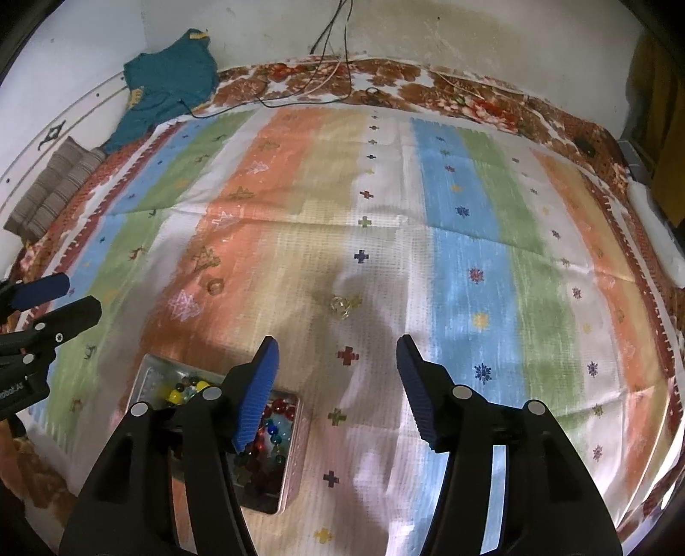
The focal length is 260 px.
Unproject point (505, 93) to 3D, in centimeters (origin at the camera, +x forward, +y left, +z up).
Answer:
(59.1, -55.3, 62.8)

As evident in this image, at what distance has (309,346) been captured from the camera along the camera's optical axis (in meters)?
0.244

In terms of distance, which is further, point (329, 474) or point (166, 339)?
point (166, 339)

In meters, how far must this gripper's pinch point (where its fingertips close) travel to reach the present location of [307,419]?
0.114

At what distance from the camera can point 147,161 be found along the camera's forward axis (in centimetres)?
45.8

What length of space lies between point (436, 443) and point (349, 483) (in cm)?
15.2

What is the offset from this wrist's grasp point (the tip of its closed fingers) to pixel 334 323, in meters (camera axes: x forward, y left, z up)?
(0.128, 0.009, -0.006)

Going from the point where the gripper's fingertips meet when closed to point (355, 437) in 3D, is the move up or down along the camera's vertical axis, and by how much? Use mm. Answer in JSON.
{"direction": "down", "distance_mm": 93}

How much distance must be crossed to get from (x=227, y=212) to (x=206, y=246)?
0.063 meters

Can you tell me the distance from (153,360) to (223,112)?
683 mm

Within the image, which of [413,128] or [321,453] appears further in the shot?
[413,128]

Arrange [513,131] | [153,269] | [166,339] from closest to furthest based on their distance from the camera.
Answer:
1. [166,339]
2. [153,269]
3. [513,131]

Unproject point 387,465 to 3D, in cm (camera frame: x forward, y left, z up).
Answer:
(17.3, -3.7, -15.2)

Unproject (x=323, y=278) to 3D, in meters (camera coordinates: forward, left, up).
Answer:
(0.286, 0.020, 0.001)

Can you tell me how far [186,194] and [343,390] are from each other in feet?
1.268

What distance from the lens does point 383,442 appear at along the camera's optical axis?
184mm

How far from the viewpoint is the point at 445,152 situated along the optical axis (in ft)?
1.443

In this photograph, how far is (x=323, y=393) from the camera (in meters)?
0.216

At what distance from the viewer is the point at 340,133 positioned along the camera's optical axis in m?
0.461

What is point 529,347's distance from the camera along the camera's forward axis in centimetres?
23.7

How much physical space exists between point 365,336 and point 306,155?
330mm

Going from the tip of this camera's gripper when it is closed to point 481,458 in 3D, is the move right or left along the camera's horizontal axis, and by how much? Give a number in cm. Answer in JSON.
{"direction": "right", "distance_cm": 3.5}

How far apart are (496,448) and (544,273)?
24.4 cm

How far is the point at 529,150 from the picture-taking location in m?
0.494

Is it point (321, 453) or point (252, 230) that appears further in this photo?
point (252, 230)

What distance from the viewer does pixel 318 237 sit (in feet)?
1.030

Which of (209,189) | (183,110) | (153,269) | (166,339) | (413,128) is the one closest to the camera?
(166,339)
